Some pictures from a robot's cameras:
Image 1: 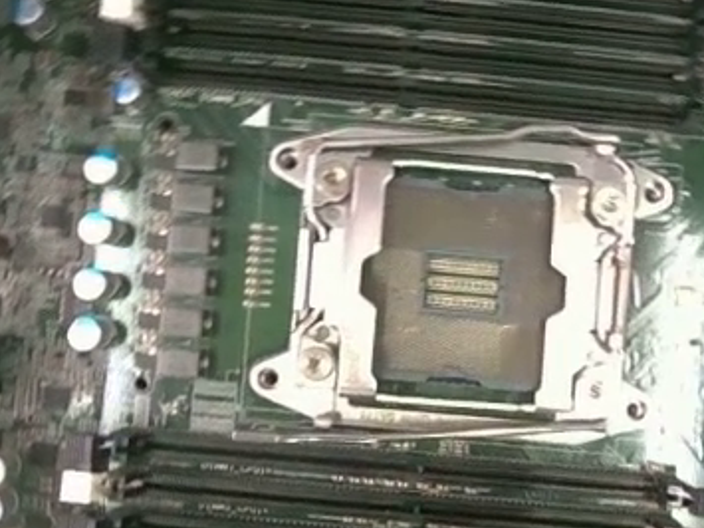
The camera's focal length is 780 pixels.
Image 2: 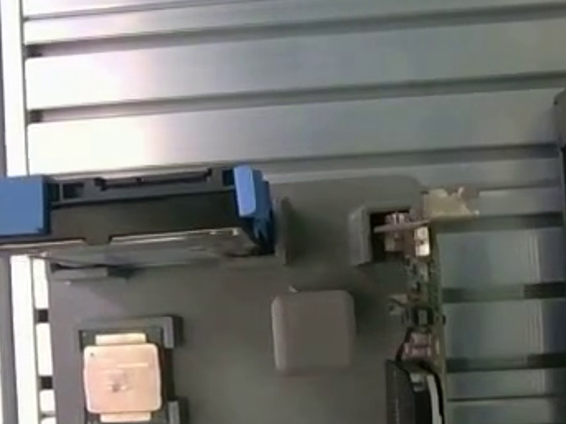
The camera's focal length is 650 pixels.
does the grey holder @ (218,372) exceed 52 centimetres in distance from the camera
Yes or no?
No
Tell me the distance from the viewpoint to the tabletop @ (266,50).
39.1 centimetres
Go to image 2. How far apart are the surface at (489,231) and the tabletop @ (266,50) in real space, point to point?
16.6 centimetres
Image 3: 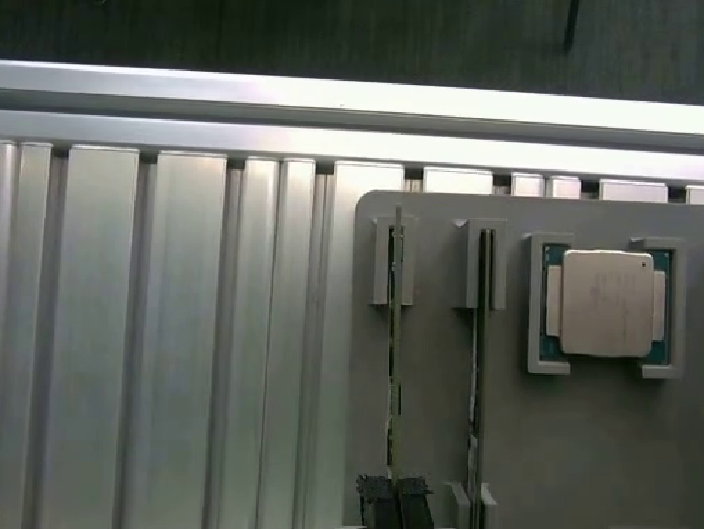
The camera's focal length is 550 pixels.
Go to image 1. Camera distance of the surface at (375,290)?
19.8 centimetres
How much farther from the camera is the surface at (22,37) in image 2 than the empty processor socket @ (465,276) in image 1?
20.0 centimetres
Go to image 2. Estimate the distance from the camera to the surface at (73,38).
39.5 centimetres
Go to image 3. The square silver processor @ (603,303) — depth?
22.0 centimetres
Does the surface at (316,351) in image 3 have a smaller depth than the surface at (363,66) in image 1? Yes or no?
No
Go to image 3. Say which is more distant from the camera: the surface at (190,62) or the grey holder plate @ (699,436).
The surface at (190,62)
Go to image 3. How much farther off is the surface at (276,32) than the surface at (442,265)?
88.4 centimetres
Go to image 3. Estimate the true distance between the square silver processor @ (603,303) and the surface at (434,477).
10.1 centimetres
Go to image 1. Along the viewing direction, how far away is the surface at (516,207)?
19.8 centimetres
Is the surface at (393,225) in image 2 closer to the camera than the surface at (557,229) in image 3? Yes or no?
No
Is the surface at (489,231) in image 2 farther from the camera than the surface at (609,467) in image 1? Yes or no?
Yes
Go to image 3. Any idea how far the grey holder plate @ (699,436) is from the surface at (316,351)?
17.1 centimetres
